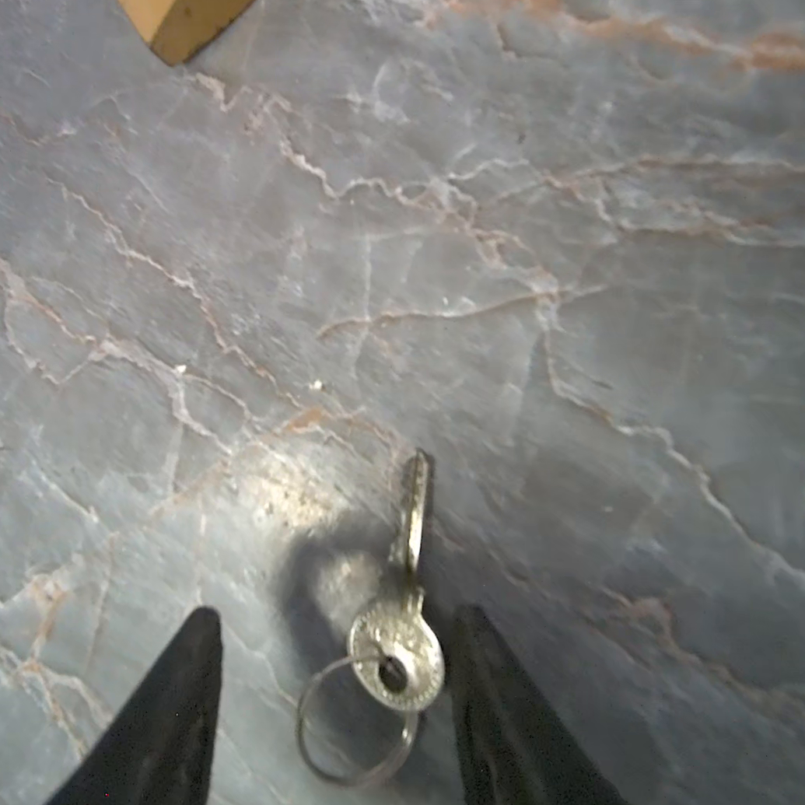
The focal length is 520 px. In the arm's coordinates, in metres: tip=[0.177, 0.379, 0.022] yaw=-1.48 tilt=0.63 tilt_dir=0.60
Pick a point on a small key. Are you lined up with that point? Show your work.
Small key: pixel (391, 638)
Where the gripper would land, going straight down: (348, 609)
Error right in the image ≈ 0.009 m
Error up in the image ≈ -0.003 m
Image right, in the arm's axes = (cos(yaw), sin(yaw)) = (cos(-1.48), sin(-1.48)) = (0.091, -0.996)
Image up, in the arm's axes = (-sin(yaw), cos(yaw)) = (0.996, 0.091)
Move = error right × image right + error up × image up = 0.009 × (0.091, -0.996) + (-0.003) × (0.996, 0.091) = (-0.002, -0.009) m
Target = tip + move = (0.177, 0.379) + (-0.002, -0.009) = (0.175, 0.370) m
Length of the move = √((-0.002)² + (-0.009)²) = 0.009 m
Lined up (within 0.02 m)? 0.009 < 0.02, so yes
